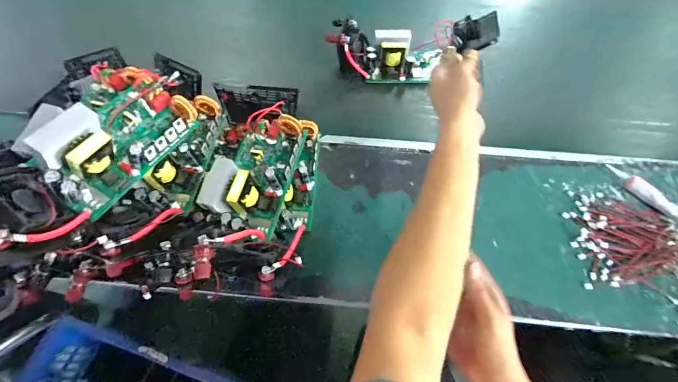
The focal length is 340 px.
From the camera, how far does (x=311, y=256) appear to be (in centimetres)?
51.7

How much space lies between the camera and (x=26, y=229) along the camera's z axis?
0.349 meters

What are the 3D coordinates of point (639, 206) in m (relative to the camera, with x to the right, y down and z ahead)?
(0.466, 0.024, 0.515)

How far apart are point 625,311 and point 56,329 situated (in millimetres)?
1196

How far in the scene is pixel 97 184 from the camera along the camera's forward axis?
0.426 meters

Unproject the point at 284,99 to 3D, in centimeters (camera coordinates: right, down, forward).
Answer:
(-9.9, -16.7, 63.1)

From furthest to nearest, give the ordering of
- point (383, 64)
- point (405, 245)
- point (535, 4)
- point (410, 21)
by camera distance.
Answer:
point (535, 4), point (410, 21), point (383, 64), point (405, 245)

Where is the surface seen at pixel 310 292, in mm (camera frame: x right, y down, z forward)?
(-41, 147, 501)

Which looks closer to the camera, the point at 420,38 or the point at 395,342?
the point at 395,342

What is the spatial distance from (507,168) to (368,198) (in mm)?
243

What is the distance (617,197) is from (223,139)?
2.159 ft

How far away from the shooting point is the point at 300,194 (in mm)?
557

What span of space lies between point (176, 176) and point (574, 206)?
1.985 ft

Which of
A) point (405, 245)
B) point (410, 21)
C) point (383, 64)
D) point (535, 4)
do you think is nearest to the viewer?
point (405, 245)

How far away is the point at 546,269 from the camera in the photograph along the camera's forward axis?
0.489 metres

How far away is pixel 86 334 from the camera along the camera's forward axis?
930 mm

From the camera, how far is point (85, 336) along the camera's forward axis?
92.9 cm

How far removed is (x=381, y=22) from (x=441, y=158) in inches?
37.28

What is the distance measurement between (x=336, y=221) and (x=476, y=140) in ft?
0.797

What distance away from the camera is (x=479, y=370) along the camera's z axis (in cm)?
36.1

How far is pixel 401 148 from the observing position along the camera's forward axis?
1.997 feet

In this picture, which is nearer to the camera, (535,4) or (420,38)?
(420,38)

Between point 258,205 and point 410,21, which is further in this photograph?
point 410,21
